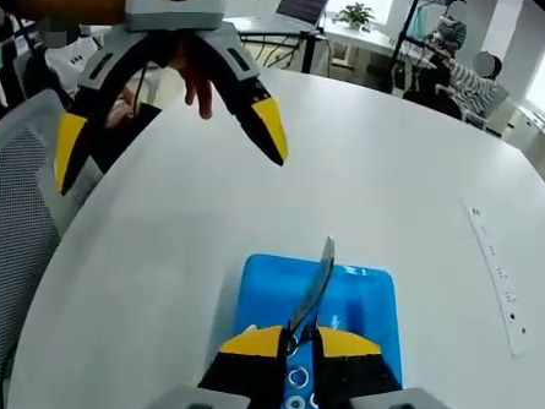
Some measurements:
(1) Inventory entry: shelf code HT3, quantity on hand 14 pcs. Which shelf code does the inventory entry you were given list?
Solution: The entry lists shelf code HT3.
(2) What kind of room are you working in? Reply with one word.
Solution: Office
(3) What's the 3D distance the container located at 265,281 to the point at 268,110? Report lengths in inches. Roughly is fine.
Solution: 5 inches
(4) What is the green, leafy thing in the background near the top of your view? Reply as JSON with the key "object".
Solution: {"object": "plant"}
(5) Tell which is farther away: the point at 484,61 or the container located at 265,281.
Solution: the point at 484,61
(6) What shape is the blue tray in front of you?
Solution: Square with rounded corners
